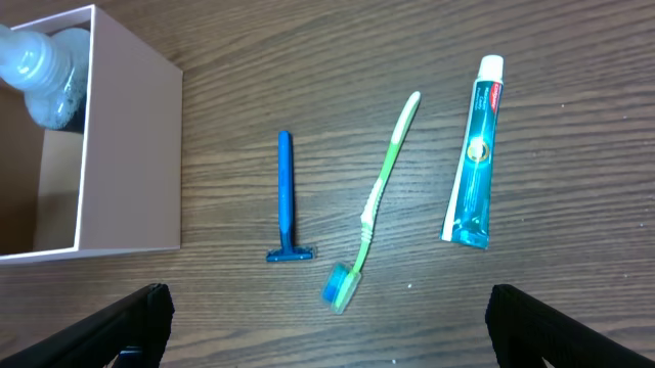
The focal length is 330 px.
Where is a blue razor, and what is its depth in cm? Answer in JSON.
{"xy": [290, 254], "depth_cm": 27.2}
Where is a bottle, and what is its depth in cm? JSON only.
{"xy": [44, 60], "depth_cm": 22.4}
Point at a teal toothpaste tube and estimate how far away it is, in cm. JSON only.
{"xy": [465, 230], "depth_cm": 24.4}
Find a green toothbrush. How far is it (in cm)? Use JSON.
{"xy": [344, 279], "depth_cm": 25.8}
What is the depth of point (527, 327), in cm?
7.5
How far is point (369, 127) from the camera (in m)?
0.288
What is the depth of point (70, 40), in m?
0.248
